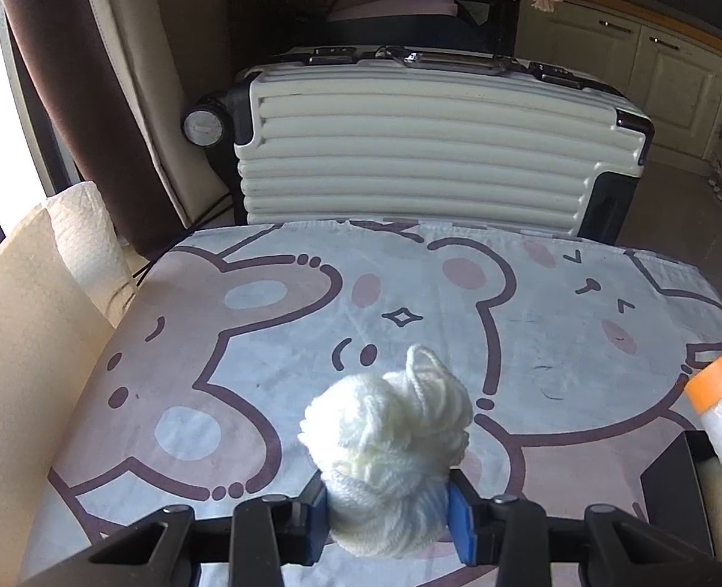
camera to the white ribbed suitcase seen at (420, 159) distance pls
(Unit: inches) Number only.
19.0

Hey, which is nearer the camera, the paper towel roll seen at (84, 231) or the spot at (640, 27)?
paper towel roll seen at (84, 231)

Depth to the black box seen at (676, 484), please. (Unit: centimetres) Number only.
23.1

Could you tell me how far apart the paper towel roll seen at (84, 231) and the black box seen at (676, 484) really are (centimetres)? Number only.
58.9

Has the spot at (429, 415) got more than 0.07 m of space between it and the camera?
yep

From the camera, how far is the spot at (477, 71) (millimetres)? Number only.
448

